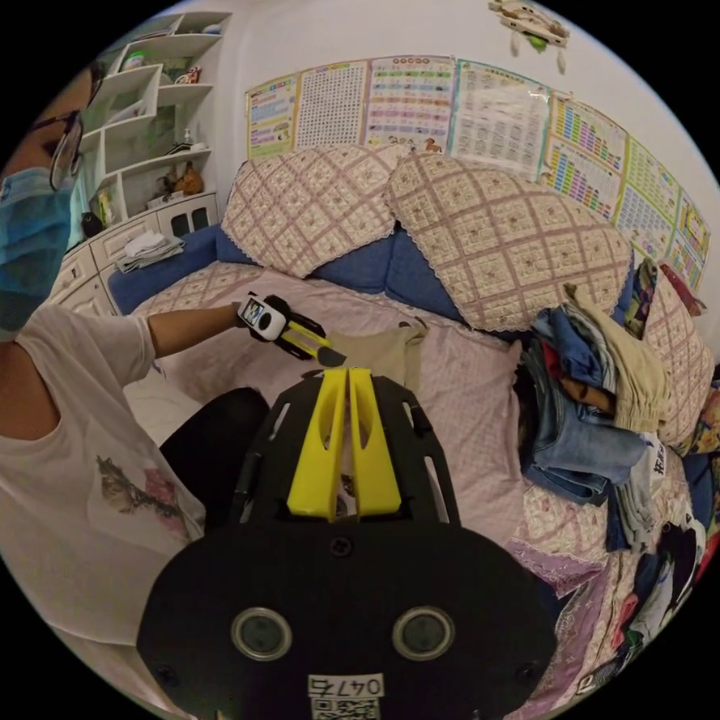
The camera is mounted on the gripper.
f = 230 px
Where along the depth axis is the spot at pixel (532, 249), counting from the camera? approximately 61.7 centimetres
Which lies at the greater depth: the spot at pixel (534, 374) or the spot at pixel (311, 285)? the spot at pixel (311, 285)
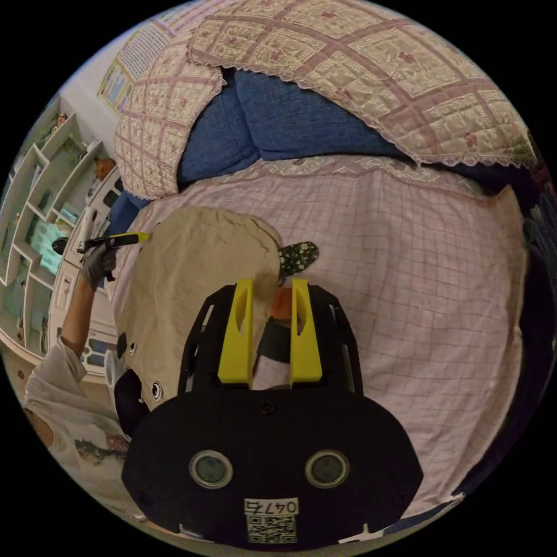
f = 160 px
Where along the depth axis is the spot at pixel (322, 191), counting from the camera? approximately 25.7 centimetres
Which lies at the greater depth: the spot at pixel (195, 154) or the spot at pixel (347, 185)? the spot at pixel (195, 154)
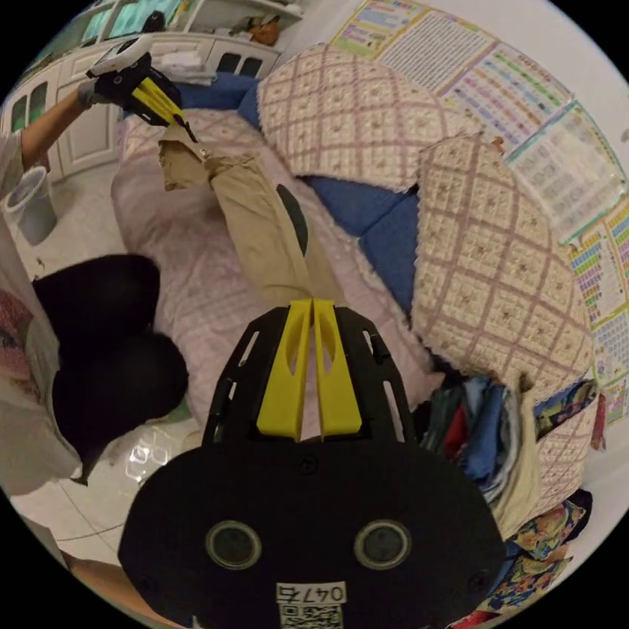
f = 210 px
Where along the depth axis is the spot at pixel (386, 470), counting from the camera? approximately 4.4 centimetres
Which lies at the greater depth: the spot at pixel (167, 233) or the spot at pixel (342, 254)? the spot at pixel (342, 254)
